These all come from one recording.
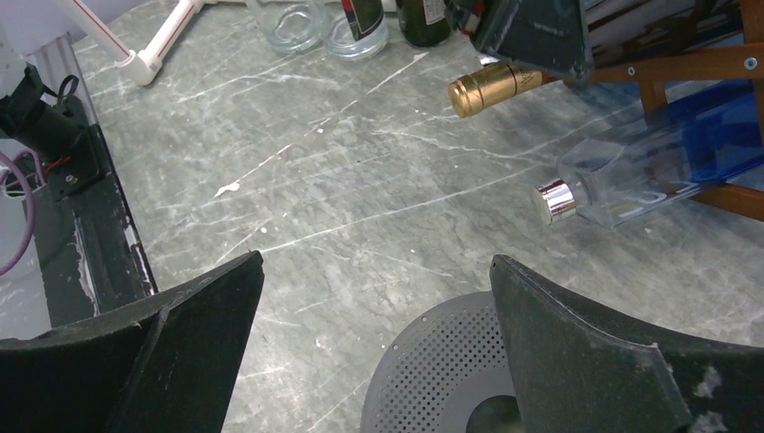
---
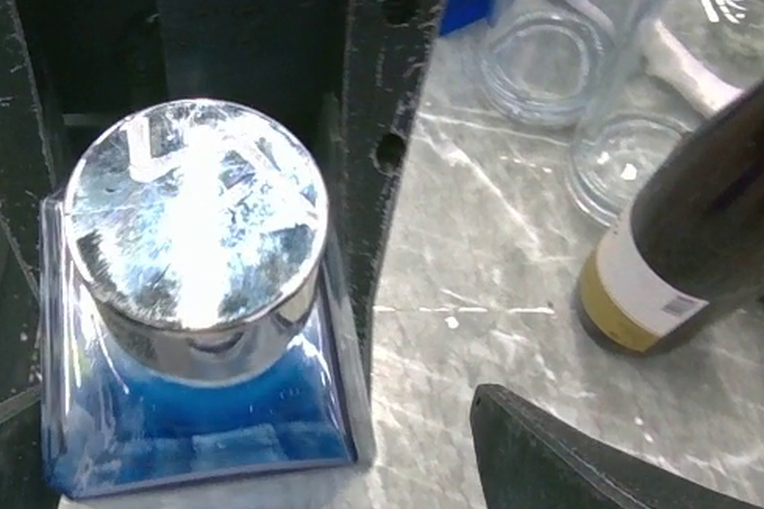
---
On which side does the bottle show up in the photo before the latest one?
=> right
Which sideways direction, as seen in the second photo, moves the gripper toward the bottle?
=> right
